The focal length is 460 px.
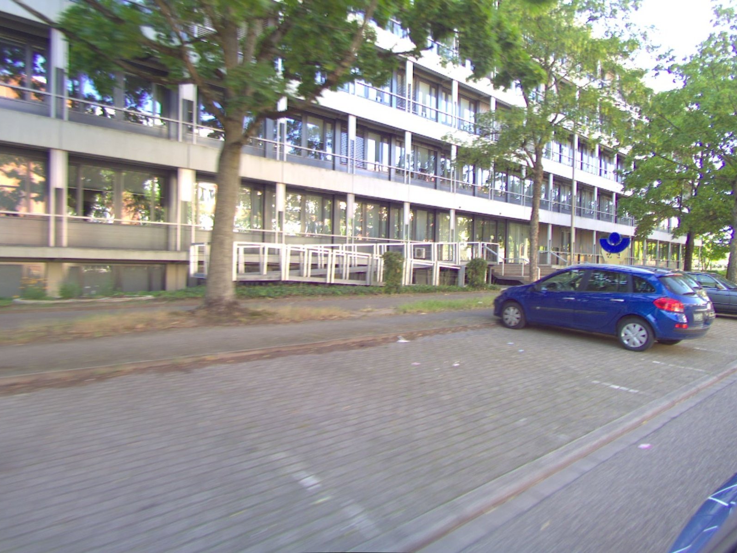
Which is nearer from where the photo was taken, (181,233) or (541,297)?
(541,297)

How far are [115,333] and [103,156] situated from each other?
987 centimetres

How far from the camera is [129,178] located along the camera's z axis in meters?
16.2

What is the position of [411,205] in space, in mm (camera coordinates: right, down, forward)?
(2417, -3843, 25678)

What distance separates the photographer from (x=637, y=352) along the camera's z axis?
26.5 feet

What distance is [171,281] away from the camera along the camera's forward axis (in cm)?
1707

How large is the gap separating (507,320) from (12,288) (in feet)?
48.4

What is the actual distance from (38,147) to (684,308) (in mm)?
16991

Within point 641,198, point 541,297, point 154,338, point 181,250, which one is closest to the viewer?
point 154,338

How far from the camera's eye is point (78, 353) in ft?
19.3

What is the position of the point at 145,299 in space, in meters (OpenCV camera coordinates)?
(-5.70, 0.57, 11.54)

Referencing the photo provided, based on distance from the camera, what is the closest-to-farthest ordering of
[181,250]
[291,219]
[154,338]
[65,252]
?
1. [154,338]
2. [65,252]
3. [181,250]
4. [291,219]

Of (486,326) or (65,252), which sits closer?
(486,326)

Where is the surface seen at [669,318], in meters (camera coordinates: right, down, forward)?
(5.18, 0.69, 8.04)

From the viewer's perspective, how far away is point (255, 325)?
8.56m

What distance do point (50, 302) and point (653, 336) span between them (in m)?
12.6

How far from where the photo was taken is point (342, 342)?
771 cm

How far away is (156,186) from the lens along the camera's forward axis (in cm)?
1679

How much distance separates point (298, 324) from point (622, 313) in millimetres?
6064

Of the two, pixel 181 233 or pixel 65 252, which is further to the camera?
pixel 181 233

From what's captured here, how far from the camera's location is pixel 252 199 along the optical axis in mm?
19283

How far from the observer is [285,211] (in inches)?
806

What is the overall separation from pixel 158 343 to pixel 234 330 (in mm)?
1433
